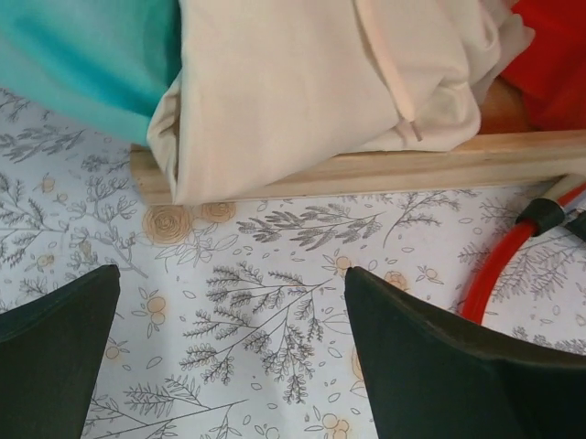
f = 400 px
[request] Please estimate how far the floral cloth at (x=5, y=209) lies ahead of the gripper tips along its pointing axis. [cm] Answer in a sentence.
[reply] Measured along the approach axis, the fingertips are short of the floral cloth by 13 centimeters.
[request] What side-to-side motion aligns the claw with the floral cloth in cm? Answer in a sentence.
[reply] To line the gripper up with the floral cloth, it needs to move 18 centimeters left.
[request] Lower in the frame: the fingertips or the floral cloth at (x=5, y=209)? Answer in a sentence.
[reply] In the frame, the fingertips appear lower than the floral cloth at (x=5, y=209).
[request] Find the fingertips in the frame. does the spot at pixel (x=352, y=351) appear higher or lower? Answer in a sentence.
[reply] The spot at pixel (x=352, y=351) is lower in the frame.
